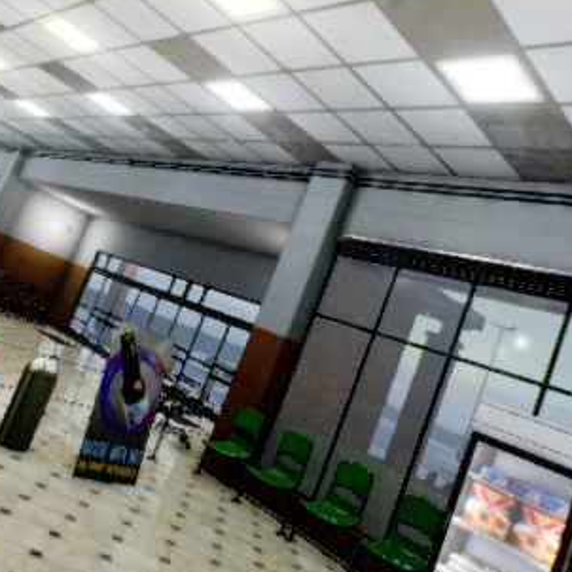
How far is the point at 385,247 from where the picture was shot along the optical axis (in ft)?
27.7

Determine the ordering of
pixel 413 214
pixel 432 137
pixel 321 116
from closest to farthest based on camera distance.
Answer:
pixel 432 137
pixel 321 116
pixel 413 214

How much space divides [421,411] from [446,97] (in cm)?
795

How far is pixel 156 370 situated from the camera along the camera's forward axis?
22.9 ft

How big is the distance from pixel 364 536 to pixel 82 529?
374 centimetres

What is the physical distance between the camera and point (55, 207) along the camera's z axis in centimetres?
1917

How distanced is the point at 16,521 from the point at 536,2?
5.52 meters

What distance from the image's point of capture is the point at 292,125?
334 inches

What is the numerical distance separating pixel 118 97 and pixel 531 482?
8.19 metres

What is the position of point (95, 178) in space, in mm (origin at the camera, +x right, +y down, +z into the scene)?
(-4806, -2697, 14559)

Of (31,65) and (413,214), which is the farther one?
(31,65)

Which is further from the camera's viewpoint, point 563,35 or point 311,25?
point 311,25

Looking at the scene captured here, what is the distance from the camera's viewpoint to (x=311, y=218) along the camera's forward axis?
9.27 metres

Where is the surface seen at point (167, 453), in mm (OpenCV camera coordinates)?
(-1804, 2465, 9000)

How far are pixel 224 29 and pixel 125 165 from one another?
26.4ft

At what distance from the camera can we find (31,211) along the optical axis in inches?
732

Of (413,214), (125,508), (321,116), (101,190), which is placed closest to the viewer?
(125,508)

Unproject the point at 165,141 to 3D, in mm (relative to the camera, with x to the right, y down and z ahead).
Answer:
(-2411, -2873, 11584)

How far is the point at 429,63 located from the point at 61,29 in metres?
5.15

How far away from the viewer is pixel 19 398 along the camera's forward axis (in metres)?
6.19

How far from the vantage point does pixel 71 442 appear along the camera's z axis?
7.39 meters

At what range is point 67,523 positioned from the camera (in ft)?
16.5

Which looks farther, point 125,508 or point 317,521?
point 317,521
